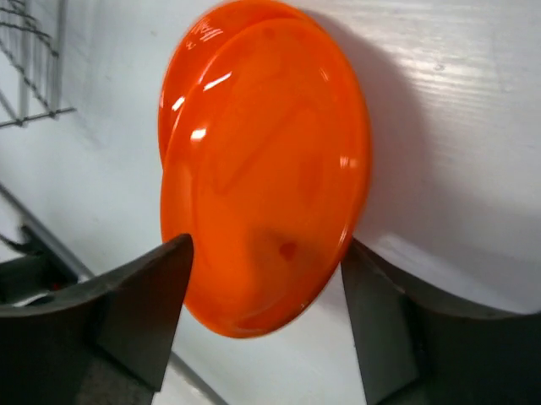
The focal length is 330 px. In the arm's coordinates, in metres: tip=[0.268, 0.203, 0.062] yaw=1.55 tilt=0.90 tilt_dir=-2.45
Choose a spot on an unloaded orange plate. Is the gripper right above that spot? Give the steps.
Unloaded orange plate: pixel (264, 131)
Where the gripper would land: (288, 233)
Offset right in the image ≈ -0.020 m
Offset up in the image ≈ 0.049 m
Image right, in the arm's axes = (cos(yaw), sin(yaw)) = (cos(1.55), sin(1.55)) = (0.021, 1.000)
Image up, in the arm's axes = (-sin(yaw), cos(yaw)) = (-1.000, 0.021)
Move = offset right × image right + offset up × image up = -0.020 × (0.021, 1.000) + 0.049 × (-1.000, 0.021) = (-0.049, -0.019) m
New position = tip + move = (0.268, 0.203) + (-0.049, -0.019) = (0.219, 0.184) m
Distance to move = √((-0.049)² + (-0.019)²) = 0.053 m
Lined up (within 0.02 m)? 0.053 ≥ 0.02, so no
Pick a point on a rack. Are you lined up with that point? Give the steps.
Rack: pixel (30, 40)
Where the gripper would land: (288, 233)
Offset right in the image ≈ -0.358 m
Offset up in the image ≈ 0.139 m
Image right, in the arm's axes = (cos(yaw), sin(yaw)) = (cos(1.55), sin(1.55)) = (0.021, 1.000)
Image up, in the arm's axes = (-sin(yaw), cos(yaw)) = (-1.000, 0.021)
Move = offset right × image right + offset up × image up = -0.358 × (0.021, 1.000) + 0.139 × (-1.000, 0.021) = (-0.147, -0.355) m
New position = tip + move = (0.268, 0.203) + (-0.147, -0.355) = (0.121, -0.152) m
Distance to move = √((-0.147)² + (-0.355)²) = 0.384 m
Lined up (within 0.02 m)? 0.384 ≥ 0.02, so no
